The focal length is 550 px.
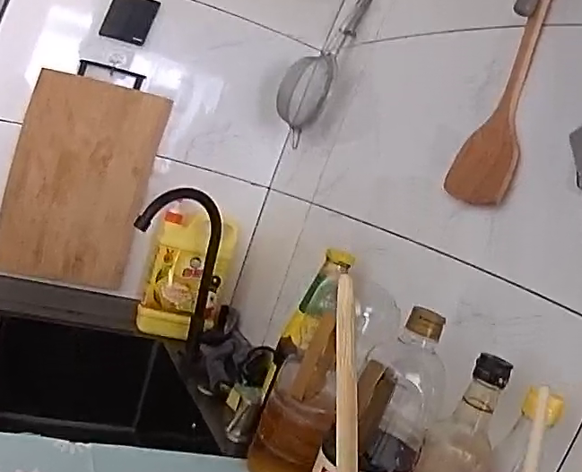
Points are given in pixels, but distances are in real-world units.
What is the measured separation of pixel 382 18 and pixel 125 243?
0.600 metres

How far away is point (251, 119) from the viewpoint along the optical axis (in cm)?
106.4

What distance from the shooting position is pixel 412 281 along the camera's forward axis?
64.0cm

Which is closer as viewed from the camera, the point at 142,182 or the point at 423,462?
the point at 423,462

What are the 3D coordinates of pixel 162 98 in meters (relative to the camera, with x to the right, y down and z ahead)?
(-0.231, -0.259, 0.973)

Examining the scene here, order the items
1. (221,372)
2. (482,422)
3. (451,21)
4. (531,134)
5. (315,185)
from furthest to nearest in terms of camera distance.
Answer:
(315,185) → (221,372) → (451,21) → (531,134) → (482,422)

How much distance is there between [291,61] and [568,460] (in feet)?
2.918

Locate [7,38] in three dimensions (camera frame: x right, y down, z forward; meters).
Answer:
(-0.497, -0.382, 0.855)

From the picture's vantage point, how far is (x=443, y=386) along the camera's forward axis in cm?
49.5

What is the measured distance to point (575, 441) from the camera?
0.389 m

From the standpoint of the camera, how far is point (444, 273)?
0.596 meters

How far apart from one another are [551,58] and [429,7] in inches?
11.79

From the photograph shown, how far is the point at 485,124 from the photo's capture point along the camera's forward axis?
1.941ft

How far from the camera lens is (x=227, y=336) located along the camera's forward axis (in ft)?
3.134

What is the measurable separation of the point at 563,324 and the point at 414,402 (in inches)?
6.05

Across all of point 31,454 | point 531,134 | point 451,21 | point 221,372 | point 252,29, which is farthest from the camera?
point 252,29

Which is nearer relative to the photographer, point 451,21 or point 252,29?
point 451,21

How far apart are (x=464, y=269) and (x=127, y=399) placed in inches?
27.02

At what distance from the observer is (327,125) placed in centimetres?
95.5

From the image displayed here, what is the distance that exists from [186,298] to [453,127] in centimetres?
56.8

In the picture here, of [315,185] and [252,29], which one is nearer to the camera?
[315,185]

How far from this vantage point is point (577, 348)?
16.53 inches

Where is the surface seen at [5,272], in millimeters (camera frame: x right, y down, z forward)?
(-514, 36, 911)
